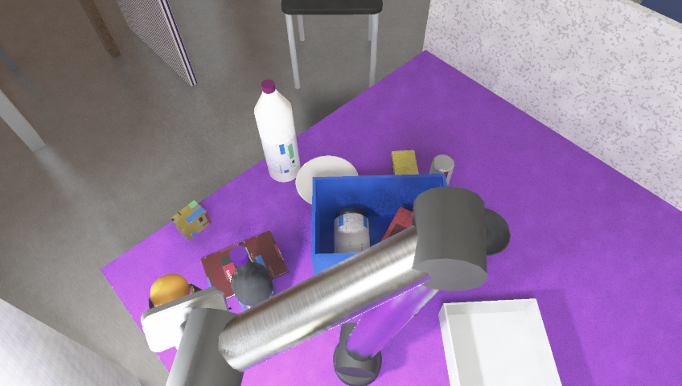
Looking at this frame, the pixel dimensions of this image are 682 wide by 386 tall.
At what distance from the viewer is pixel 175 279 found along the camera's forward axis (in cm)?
75.6

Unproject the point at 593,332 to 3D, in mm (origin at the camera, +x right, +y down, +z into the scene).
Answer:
(550, 305, 997)

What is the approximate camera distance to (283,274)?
3.563 ft

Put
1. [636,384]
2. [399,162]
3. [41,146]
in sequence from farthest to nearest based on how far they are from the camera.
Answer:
[41,146], [399,162], [636,384]

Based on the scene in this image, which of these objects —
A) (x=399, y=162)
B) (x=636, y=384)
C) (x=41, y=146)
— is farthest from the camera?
(x=41, y=146)

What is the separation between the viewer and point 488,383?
3.083ft

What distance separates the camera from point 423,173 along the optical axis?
1244 mm

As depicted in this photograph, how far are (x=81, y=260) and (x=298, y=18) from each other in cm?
156.6

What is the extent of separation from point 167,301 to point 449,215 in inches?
19.93

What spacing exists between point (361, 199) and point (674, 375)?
75.2 centimetres

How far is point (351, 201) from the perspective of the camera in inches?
43.62

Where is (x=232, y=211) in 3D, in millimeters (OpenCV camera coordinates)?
(-283, 47, 1188)

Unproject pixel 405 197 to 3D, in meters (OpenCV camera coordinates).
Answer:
(0.156, 0.011, 1.098)

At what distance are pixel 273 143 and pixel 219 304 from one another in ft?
1.738

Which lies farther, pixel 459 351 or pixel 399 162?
pixel 399 162

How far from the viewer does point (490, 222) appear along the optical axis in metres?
1.141

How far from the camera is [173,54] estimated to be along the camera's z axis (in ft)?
7.400

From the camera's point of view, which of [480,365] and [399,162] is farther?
[399,162]

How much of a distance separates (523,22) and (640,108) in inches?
13.98

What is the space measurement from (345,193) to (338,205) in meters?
0.055

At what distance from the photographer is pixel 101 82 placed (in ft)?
7.837

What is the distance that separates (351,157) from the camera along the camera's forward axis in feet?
4.199

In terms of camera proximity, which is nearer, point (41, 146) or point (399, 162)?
point (399, 162)
